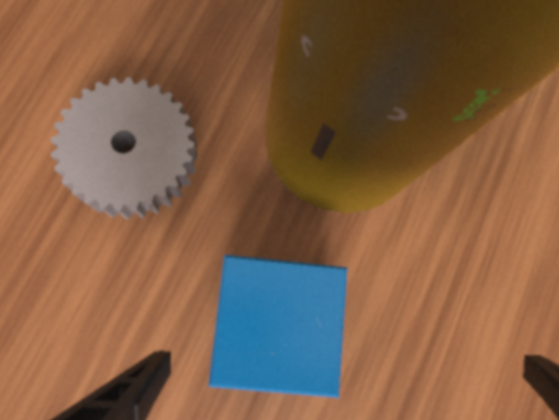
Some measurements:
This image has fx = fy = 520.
[request] I want to know how far pixel (303,349) is from the camera. (Unit: centimeters) Round it. Digits only.
[reply] 13
[request] Farther one, the cube at (279,326) or the gear at (117,129)?
[reply] gear
[request] What depth would a depth sensor at the camera report for pixel (112,31)? (Unit: centimeters) Round it. Digits only.
[reply] 18
[request] Along the viewing direction, how far away is pixel (155,255)? (Unit: centimeters) Round it. Digits only.
[reply] 17
[request] Let me know the depth of pixel (82,369). (Unit: centimeters) Round it. Digits only.
[reply] 16
[request] From the cube at (279,326), how far is the gear at (117,129)? (Unit: centimeters) Round it. Digits only.
[reply] 8
[request] Estimate depth: pixel (408,246). (Unit: centimeters) Round it. Digits only.
[reply] 17
